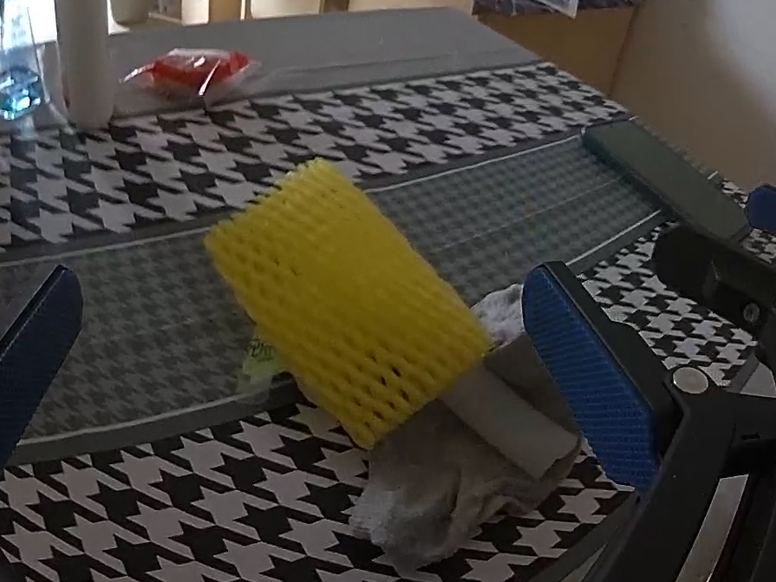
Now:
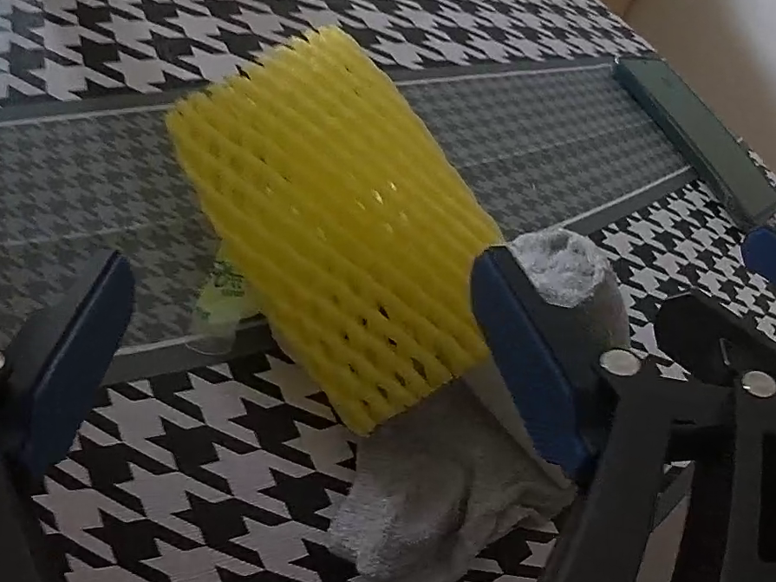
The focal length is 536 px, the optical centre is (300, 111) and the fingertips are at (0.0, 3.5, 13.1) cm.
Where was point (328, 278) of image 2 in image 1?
[330, 339]
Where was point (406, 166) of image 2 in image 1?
[379, 254]
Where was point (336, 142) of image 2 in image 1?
[327, 243]
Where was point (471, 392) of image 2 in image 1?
[451, 412]
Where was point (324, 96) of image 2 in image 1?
[316, 212]
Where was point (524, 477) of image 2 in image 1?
[503, 474]
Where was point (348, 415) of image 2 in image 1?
[358, 435]
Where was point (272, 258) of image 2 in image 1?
[290, 329]
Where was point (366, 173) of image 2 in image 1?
[350, 264]
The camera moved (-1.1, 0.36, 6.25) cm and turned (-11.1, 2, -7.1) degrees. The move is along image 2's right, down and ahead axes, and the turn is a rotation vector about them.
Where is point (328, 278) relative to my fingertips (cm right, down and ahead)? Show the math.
In image 1: (330, 339)
Lens distortion: too large to triangulate
Depth ≈ 13.4 cm
Right of the camera = (x − centre x) × depth ÷ focal length = (328 − 300) × 13.4 ÷ 536 = 0.7 cm
Down from the camera = (y − centre y) × depth ÷ focal length = (278 − 111) × 13.4 ÷ 536 = 4.2 cm
From the fingertips = (right, down, depth) − fingertips = (0.7, 4.2, 13.4) − (0.0, 3.5, 13.1) = (0.7, 0.7, 0.3) cm
Between the fingers? yes
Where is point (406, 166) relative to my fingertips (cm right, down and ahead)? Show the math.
In image 1: (379, 254)
Lens distortion: small
Without the rotation = (379, 254) rotated by (11.1, -2, 7.1) degrees = (346, 154)
Parallax in x = 346 − 406 = -60 px
Pixels from centre = 346 − 300 = 46 px
Depth = (focal length × move right − pixels from centre × move ahead) ÷ parallax = (536 × (-1.1) − 46 × 6.25) ÷ (-60) = (-589.6 − 287.5) ÷ (-60) = -877.1 ÷ (-60) = 14.6 cm
Right of the camera = (x − centre x) × depth ÷ focal length = (406 − 300) × 14.6 ÷ 536 = 2.9 cm
Down from the camera = (y − centre y) × depth ÷ focal length = (166 − 111) × 14.6 ÷ 536 = 1.5 cm
From the fingertips = (right, down, depth) − fingertips = (2.9, 1.5, 14.6) − (0.0, 3.5, 13.1) = (2.9, -2.0, 1.5) cm
Between the fingers? no
